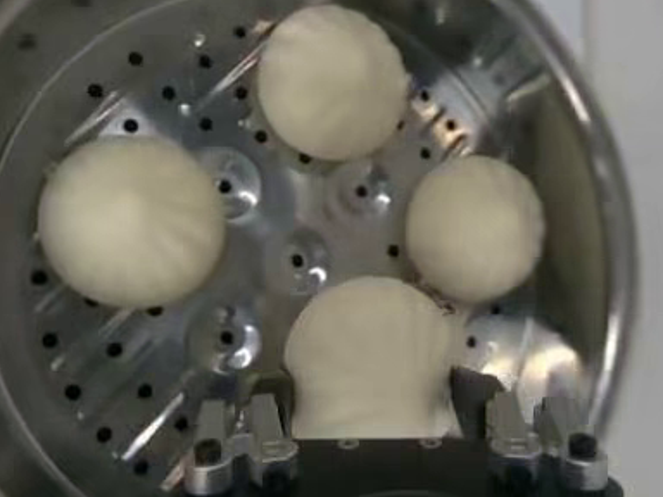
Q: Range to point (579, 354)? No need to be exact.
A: 11 inches
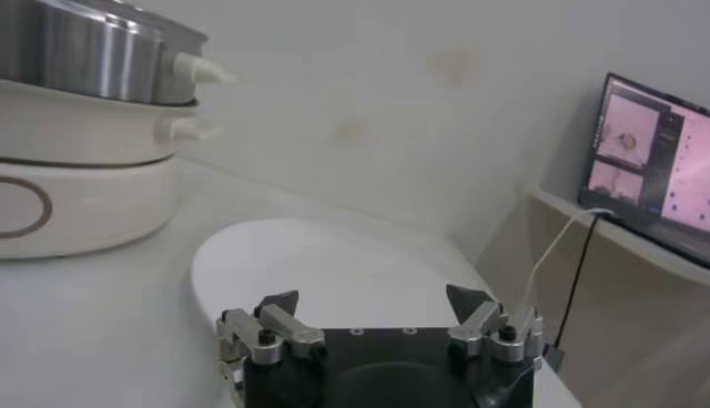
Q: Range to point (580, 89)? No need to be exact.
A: 28 inches
